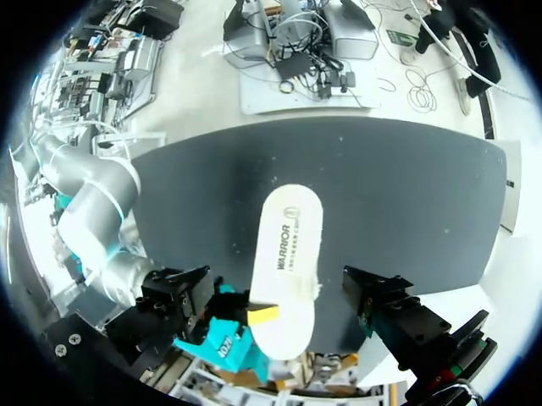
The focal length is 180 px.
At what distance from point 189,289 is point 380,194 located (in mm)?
315

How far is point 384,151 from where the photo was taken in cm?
25.7

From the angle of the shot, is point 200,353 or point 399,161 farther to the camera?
point 200,353

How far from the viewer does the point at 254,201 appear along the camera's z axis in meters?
0.352

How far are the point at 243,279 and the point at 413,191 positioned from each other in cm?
43.3

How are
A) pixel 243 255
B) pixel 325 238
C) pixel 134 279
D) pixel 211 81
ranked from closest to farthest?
pixel 134 279
pixel 325 238
pixel 243 255
pixel 211 81

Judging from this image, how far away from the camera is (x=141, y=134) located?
37.71 inches

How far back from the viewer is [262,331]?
0.197m

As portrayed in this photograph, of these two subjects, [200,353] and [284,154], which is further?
[200,353]

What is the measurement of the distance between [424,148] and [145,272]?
0.507 metres

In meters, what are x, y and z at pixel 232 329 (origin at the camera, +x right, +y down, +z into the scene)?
(-0.123, 0.344, 0.411)

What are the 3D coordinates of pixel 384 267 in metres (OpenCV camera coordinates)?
(0.231, 0.127, 0.315)

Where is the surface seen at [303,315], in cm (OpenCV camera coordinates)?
(3.4, 13.1, 18.9)

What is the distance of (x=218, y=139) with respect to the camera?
33.5 cm

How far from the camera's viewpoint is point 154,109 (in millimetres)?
1178

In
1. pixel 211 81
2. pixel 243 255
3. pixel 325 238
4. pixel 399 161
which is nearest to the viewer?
pixel 399 161

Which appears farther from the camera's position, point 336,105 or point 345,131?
point 336,105

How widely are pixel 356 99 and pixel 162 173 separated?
927 millimetres

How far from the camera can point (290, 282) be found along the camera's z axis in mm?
190

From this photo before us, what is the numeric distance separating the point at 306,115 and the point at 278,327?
1.000 metres

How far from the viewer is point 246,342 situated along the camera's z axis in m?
0.470

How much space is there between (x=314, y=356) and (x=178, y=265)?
1600mm

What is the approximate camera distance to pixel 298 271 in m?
0.188
